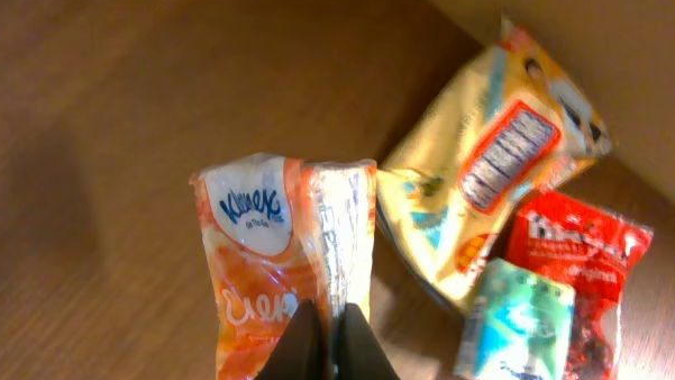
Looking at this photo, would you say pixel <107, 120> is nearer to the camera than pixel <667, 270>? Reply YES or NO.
YES
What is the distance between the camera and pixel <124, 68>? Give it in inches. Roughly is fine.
Approximately 10 inches
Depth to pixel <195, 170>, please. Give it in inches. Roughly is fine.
Approximately 10 inches
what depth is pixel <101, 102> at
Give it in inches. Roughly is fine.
Approximately 9 inches
